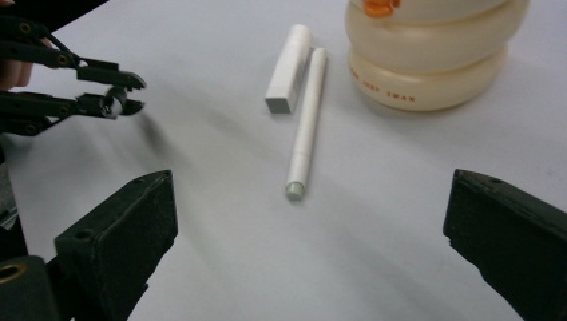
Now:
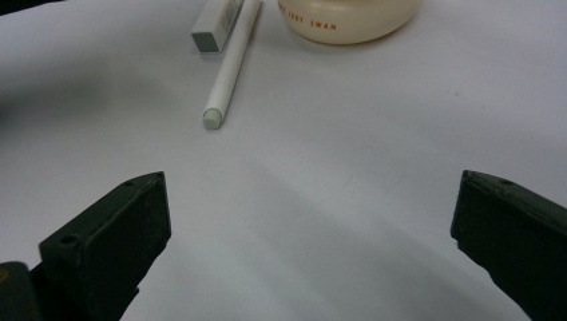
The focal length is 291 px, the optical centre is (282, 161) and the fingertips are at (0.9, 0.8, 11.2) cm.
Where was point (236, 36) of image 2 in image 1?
[308, 99]
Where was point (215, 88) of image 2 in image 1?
[295, 160]
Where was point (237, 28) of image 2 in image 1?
[308, 90]
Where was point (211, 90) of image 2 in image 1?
[291, 161]
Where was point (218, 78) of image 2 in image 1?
[296, 148]
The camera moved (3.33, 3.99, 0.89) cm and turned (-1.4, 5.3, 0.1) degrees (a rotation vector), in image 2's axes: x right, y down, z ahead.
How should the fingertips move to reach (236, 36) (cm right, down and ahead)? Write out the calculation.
Same point in image 1: (308, 99)
Lens distortion: small
Corrected for the turn = (308, 99) rotated by (1.4, -5.3, -0.1) degrees = (281, 92)
Parallax in y = 92 - 36 = 56 px
Pixels from centre = 92 - 161 = -69 px
Depth = (focal length · move down - pixels from centre · move ahead) / parallax = (291 · 3.99 - (-69) · 0.89) / 56 = (1161.09 - (-61.41)) / 56 = 1222.5 / 56 = 21.8 cm
Right of the camera = (x - centre x) · depth / focal length = (236 - 282) · 21.8 / 291 = -3.4 cm
Down from the camera = (y - centre y) · depth / focal length = (36 - 161) · 21.8 / 291 = -9.4 cm
Offset = (right, down, depth) - fingertips = (-3.4, -9.4, 21.8) - (0.9, 0.8, 11.2) = (-4.3, -10.2, 10.6) cm
Would the fingertips close on that exact spot? no
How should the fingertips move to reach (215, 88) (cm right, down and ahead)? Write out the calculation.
Same point in image 1: (295, 160)
Lens distortion: small
Corrected for the turn = (295, 160) rotated by (1.4, -5.3, -0.1) degrees = (268, 153)
Parallax in y = 153 - 88 = 65 px
Pixels from centre = 153 - 161 = -8 px
Depth = (focal length · move down - pixels from centre · move ahead) / parallax = (291 · 3.99 - (-8) · 0.89) / 65 = (1161.09 - (-7.12)) / 65 = 1168.21 / 65 = 18.0 cm
Right of the camera = (x - centre x) · depth / focal length = (215 - 282) · 18.0 / 291 = -4.1 cm
Down from the camera = (y - centre y) · depth / focal length = (88 - 161) · 18.0 / 291 = -4.5 cm
Offset = (right, down, depth) - fingertips = (-4.1, -4.5, 18.0) - (0.9, 0.8, 11.2) = (-5.0, -5.3, 6.8) cm
Would the fingertips close on that exact spot? no
